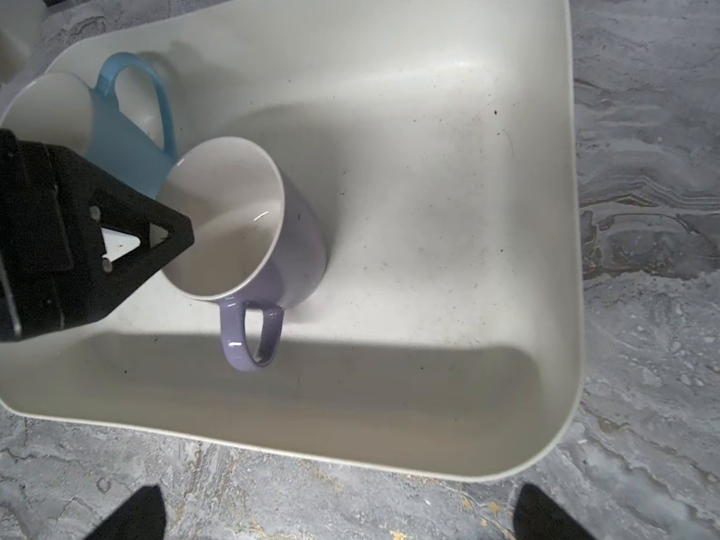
Cutting the print down the middle and keeping only the right piece, would you still have most of the light-blue mug @ (127, 147)?
no
Would cropping away the left half of this picture keep the part of the plastic bin @ (570, 257) in view?
yes
